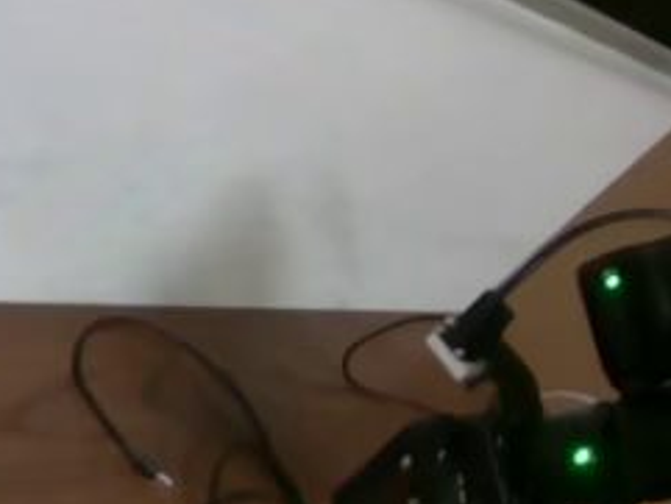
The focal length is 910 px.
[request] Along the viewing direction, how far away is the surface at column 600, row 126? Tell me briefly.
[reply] About 96.5 cm from the camera.
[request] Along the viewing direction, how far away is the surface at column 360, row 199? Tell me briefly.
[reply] About 83.7 cm from the camera.
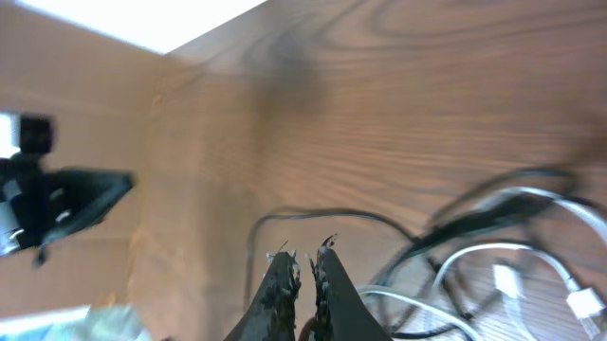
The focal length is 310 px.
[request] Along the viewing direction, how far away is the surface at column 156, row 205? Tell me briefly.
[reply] About 87.1 cm from the camera.
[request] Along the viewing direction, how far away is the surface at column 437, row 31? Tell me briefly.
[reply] About 30.9 cm from the camera.
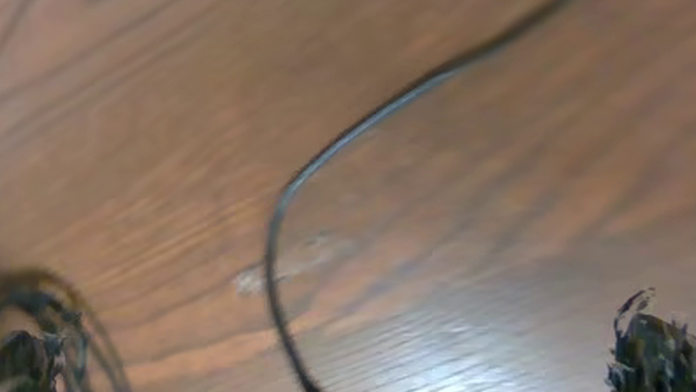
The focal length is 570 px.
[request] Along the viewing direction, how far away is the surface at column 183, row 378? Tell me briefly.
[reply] About 36.7 cm from the camera.
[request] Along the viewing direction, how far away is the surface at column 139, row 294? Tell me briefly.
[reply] About 37.1 cm from the camera.
